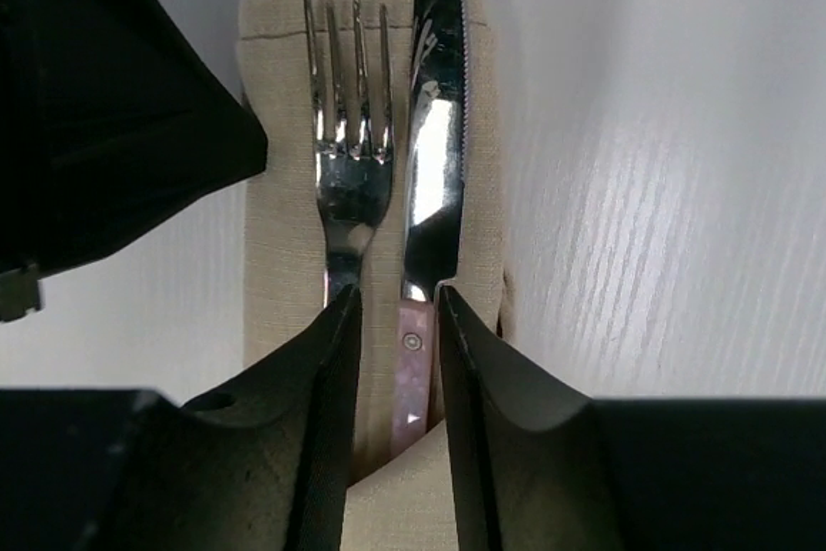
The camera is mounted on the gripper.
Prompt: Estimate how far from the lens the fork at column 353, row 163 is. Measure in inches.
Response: Roughly 6.2 in.

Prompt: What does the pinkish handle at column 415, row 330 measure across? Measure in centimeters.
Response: Maybe 1.1 cm.

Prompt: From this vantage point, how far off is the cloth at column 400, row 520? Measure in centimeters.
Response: I'd estimate 17.8 cm.

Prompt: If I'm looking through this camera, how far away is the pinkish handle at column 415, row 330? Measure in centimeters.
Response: I'd say 16.7 cm.

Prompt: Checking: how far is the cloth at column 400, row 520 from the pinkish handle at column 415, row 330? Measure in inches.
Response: Somewhere around 2.5 in.

